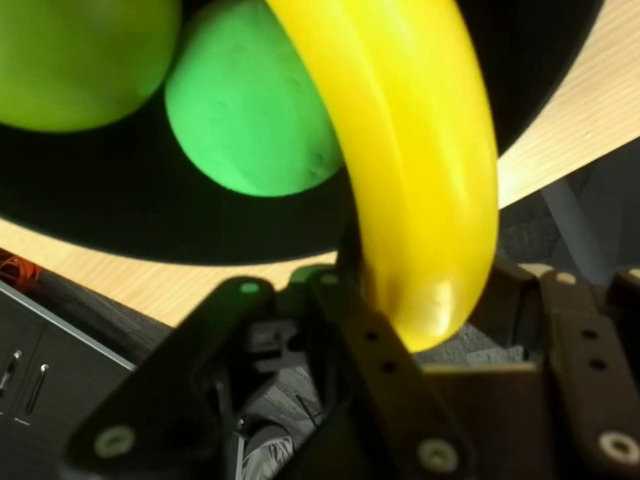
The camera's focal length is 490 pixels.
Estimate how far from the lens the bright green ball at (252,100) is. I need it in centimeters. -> 12.8
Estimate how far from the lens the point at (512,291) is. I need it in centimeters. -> 12.7
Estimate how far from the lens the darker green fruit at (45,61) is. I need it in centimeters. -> 11.0
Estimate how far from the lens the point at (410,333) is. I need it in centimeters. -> 13.4
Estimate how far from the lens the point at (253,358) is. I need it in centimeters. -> 11.6
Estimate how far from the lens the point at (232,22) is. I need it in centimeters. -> 12.6
